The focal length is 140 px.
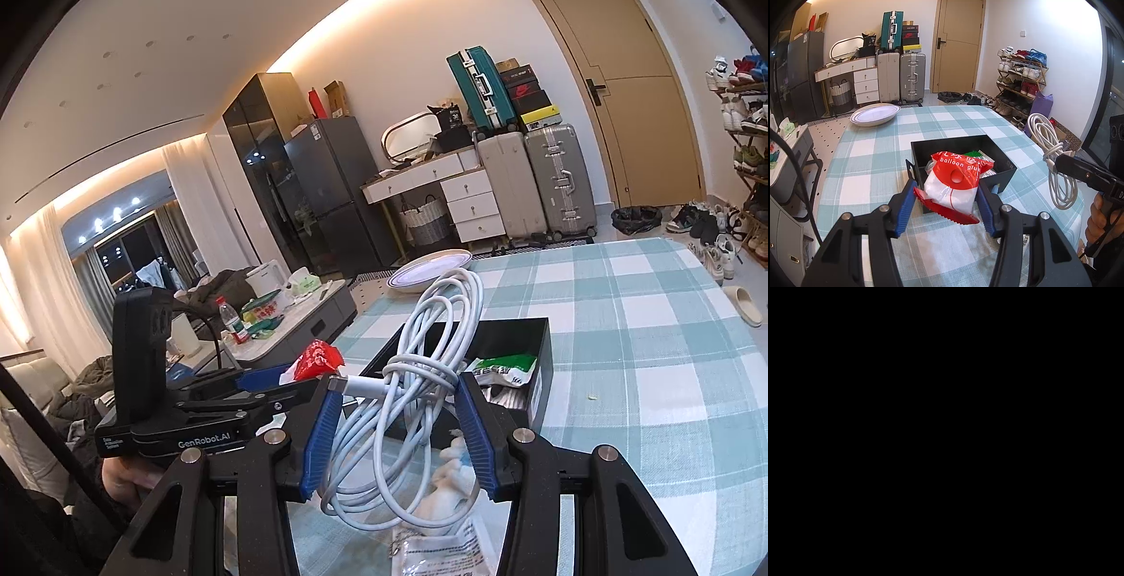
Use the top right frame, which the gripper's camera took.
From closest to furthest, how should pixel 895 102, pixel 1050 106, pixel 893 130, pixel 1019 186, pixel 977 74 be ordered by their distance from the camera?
pixel 1019 186 → pixel 893 130 → pixel 1050 106 → pixel 895 102 → pixel 977 74

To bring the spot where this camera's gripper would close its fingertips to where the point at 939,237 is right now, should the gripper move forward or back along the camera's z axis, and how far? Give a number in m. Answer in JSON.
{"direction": "forward", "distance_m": 0.055}

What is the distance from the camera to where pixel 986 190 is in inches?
3.82

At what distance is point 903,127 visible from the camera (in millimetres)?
452

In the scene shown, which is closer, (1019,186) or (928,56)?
(1019,186)

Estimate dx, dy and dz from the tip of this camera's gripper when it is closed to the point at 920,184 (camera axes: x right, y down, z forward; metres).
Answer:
(-0.037, 0.019, 0.057)

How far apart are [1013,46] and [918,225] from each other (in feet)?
7.482

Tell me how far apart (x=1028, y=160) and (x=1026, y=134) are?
46.78 inches

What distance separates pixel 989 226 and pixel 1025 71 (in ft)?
5.420

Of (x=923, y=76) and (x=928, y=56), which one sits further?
(x=928, y=56)

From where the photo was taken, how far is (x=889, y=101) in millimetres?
1743

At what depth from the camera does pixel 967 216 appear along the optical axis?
10.0 centimetres

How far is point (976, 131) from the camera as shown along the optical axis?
47.6cm

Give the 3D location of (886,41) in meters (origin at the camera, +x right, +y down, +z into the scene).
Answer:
(-0.775, -1.364, 1.219)

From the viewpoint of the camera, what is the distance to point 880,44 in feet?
4.104

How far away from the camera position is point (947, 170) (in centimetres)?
11.5

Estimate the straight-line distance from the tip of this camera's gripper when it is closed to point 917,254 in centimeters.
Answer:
13.9

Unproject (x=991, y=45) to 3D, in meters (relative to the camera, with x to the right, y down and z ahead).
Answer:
(0.814, -1.819, 1.843)

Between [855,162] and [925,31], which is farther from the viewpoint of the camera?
[925,31]

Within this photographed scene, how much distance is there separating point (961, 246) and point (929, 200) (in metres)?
0.142

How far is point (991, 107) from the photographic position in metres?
1.949

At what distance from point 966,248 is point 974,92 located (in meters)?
2.816

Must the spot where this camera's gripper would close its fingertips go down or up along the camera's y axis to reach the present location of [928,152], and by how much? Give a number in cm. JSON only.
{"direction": "up", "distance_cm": 2.4}

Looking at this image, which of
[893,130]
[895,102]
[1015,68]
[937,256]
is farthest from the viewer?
[895,102]

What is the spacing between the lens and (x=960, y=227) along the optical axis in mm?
202

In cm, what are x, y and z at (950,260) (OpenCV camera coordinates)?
(0.7, 17.4, 15.2)

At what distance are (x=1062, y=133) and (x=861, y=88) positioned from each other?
2456 mm
